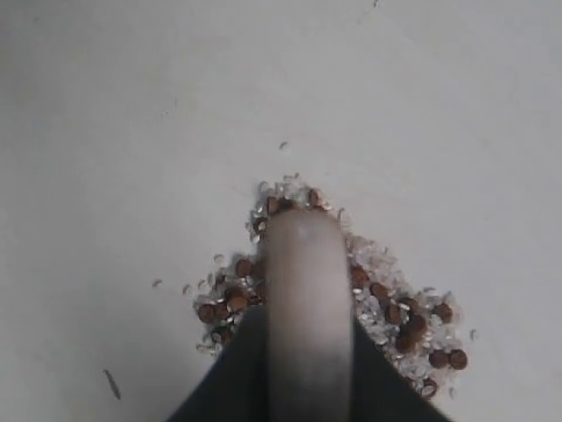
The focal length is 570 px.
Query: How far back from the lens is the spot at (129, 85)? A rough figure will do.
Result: approx. 266 mm
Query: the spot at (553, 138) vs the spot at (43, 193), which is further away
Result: the spot at (43, 193)
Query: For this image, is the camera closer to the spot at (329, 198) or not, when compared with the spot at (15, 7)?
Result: yep
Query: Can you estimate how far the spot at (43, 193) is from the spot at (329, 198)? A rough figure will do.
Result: approx. 133 mm
